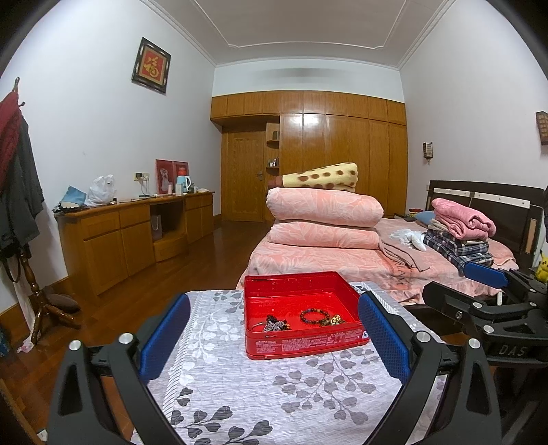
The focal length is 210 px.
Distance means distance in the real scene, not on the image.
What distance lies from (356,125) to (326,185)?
8.976 ft

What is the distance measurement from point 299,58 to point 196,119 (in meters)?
2.25

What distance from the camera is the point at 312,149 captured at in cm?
327.4

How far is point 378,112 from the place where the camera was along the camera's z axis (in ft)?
9.60

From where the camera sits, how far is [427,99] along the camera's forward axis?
2047 millimetres

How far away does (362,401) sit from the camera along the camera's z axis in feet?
0.72

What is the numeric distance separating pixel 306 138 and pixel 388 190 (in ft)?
5.50

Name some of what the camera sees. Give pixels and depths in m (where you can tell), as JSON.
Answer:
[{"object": "red tin box", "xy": [301, 347], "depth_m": 0.326}, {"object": "grey leaf-print cloth", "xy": [260, 397], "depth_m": 0.240}, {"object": "beaded bracelet", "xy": [314, 316]}, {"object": "silver ring", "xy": [274, 324]}, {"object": "bed", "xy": [377, 264], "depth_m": 0.936}]

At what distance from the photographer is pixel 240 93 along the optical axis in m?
3.21

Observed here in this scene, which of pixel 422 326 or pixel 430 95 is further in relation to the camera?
pixel 430 95

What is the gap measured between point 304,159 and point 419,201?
201.7 centimetres

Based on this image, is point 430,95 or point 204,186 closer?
point 430,95

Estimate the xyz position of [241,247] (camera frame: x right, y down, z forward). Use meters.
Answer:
(-0.398, 0.174, 2.518)

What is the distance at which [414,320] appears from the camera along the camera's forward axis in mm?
396

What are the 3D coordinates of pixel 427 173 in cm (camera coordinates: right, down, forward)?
(228.4, -89.5, 242.1)

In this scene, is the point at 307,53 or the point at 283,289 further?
the point at 307,53

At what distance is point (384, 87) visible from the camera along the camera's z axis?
110.02 inches

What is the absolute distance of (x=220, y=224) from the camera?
375.6 centimetres
